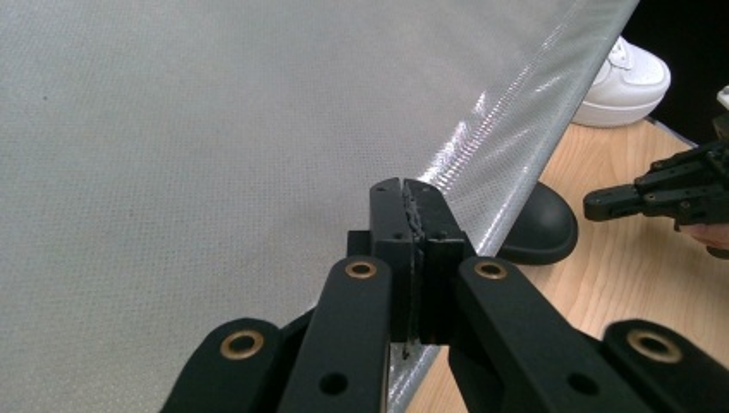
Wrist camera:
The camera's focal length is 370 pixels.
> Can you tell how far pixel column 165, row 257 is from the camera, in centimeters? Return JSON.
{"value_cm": 13.2}
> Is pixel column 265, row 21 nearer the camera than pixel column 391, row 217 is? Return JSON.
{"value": false}
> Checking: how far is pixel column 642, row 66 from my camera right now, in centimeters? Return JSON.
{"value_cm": 41.4}
